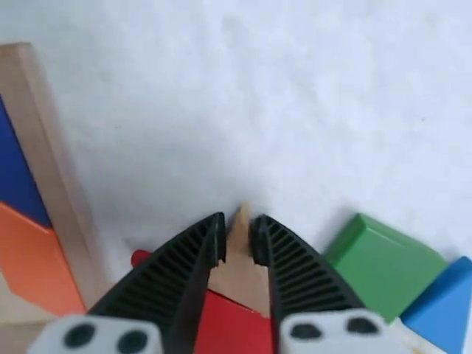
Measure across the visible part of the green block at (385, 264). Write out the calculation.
Real size ~ 3.5 cm
Edges: (346, 227), (418, 294)
Size in pixels = sqrt((418 - 346)**2 + (294 - 227)**2) = 98 px
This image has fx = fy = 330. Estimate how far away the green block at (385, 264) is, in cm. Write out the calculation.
Distance = focal length * real size / size in pixels = 330 * 3.5 / 98 = 11.8 cm
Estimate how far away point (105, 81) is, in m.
0.102
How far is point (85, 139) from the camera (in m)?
0.110
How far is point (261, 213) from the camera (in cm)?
12.0
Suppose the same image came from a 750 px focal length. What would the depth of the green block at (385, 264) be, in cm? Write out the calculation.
Distance = focal length * real size / size in pixels = 750 * 3.5 / 98 = 26.8 cm
